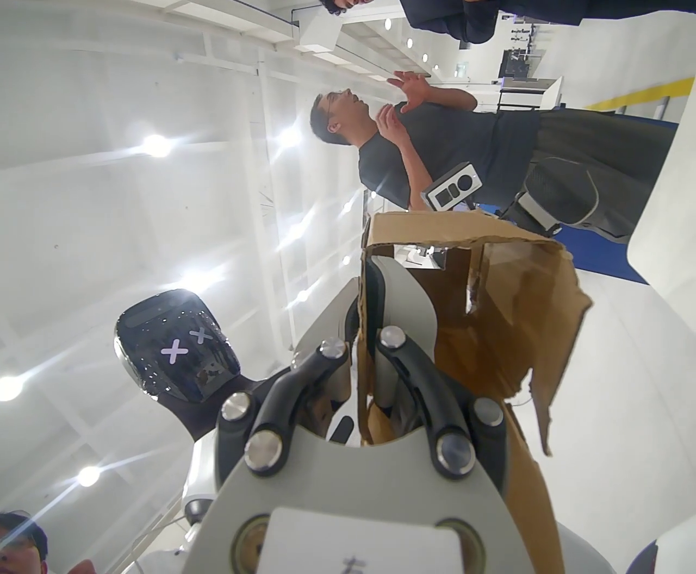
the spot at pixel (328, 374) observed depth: 0.08 m
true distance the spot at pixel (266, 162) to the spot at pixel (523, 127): 3.95 m
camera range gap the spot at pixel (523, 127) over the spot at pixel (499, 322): 0.61 m
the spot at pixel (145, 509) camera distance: 3.18 m
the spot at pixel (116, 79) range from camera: 2.45 m
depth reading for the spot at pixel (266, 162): 3.97 m
